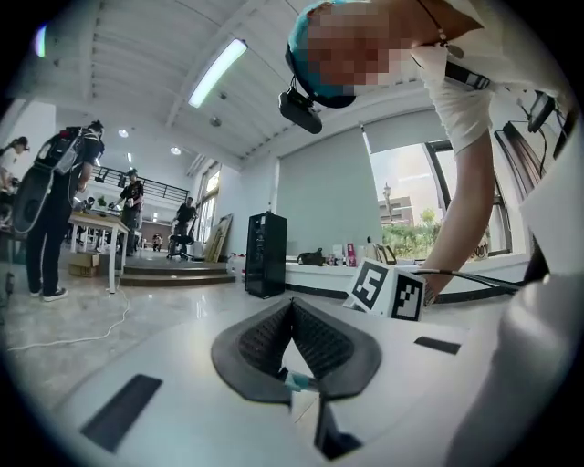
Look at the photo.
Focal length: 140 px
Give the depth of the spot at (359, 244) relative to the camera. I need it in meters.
It's 1.784 meters away.
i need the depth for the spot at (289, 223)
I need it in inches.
99.9 inches or so.
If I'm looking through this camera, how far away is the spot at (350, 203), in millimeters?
It's about 1922 millimeters away.
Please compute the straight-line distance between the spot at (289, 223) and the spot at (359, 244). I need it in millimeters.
They're about 1277 millimeters apart.
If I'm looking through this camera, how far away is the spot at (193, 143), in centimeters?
Somewhere near 247.9 centimeters.
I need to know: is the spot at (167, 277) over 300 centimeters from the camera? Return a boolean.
false
